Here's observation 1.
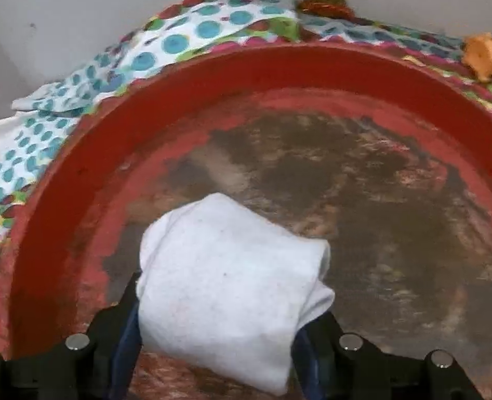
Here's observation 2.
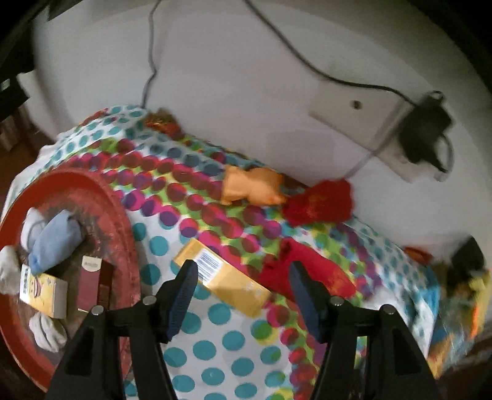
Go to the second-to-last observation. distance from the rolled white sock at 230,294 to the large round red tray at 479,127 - 8.6 inches
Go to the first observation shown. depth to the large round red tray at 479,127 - 7.3 inches
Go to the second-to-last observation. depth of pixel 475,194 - 7.2 inches
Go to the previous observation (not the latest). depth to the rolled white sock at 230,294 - 3.3 inches
